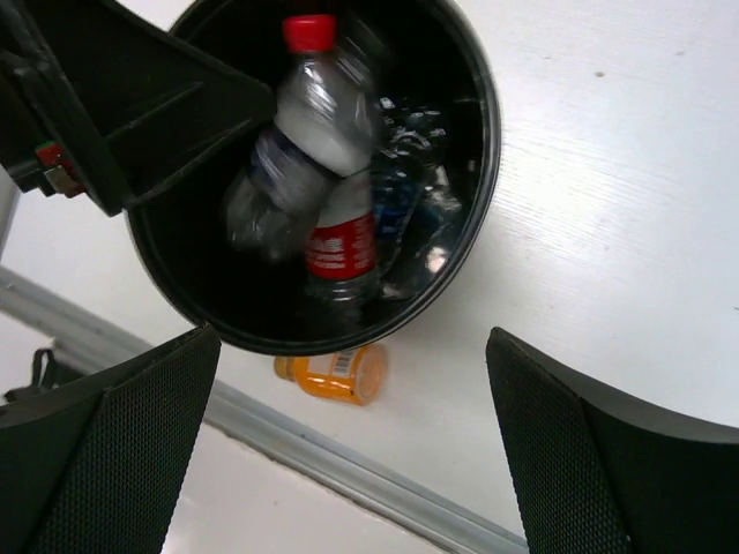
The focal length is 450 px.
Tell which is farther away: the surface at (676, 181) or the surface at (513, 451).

The surface at (676, 181), by depth.

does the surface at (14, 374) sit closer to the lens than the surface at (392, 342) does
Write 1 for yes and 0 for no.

0

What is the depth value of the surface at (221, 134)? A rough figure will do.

Around 18 centimetres.

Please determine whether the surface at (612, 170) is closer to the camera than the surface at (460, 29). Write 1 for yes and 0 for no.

0

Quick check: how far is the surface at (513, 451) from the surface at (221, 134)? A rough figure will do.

It's about 16 centimetres.

